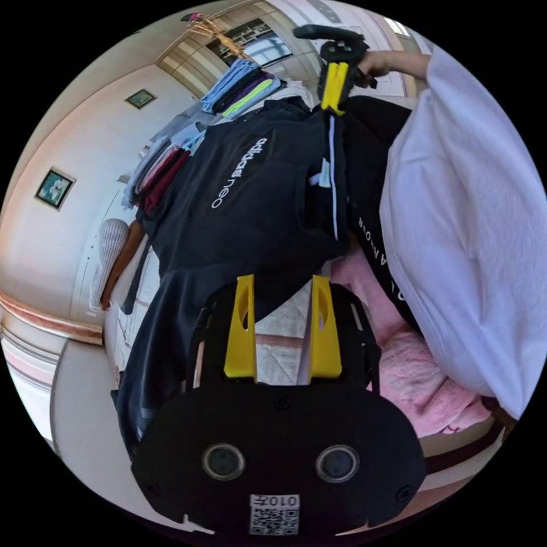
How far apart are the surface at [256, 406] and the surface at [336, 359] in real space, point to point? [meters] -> That's roughly 0.041 meters.
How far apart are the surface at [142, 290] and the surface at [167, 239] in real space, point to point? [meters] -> That's roughly 0.281 meters.
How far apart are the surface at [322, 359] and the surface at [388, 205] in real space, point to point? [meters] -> That's roughly 0.224 meters.
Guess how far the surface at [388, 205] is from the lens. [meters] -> 0.176 meters, roughly.
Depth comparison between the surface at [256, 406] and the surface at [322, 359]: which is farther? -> The surface at [322, 359] is deeper.
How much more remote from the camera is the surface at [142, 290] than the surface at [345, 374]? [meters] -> by 0.490 meters
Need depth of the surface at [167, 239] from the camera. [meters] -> The surface at [167, 239] sits about 0.486 meters away.
